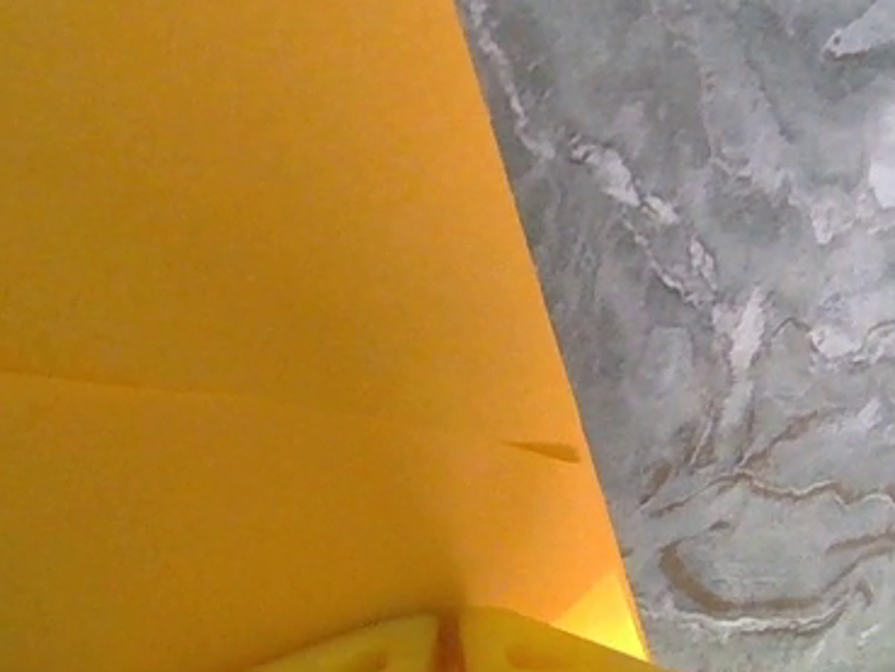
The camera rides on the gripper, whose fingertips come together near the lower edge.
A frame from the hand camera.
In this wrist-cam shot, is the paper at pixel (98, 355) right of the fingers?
No
